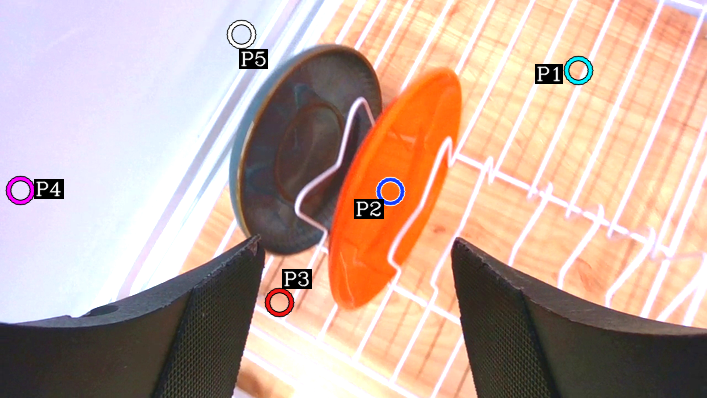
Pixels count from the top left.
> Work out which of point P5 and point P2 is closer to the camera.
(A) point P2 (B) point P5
A
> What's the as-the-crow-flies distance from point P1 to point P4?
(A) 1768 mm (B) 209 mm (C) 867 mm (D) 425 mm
D
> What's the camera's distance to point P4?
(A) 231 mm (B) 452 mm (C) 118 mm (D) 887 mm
A
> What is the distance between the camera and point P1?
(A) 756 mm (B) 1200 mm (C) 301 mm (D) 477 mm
C
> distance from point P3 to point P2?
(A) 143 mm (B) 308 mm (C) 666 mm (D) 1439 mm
A
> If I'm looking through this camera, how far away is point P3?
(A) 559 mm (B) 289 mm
B
